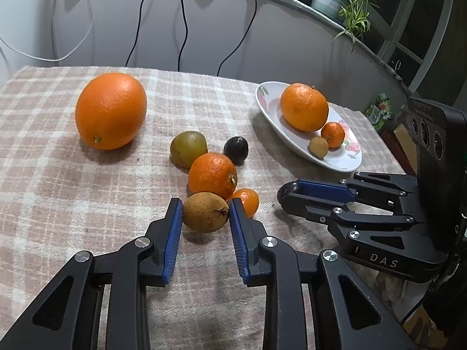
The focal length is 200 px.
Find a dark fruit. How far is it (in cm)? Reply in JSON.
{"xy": [236, 147], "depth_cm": 19.3}
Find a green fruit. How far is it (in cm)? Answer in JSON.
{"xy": [189, 144], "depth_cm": 16.9}
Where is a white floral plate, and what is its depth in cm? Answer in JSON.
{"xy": [344, 159], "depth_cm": 22.8}
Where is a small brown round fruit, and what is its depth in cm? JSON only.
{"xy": [205, 211], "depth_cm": 11.6}
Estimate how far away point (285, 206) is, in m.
0.158
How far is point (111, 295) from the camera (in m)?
0.049
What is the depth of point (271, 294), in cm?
5.4
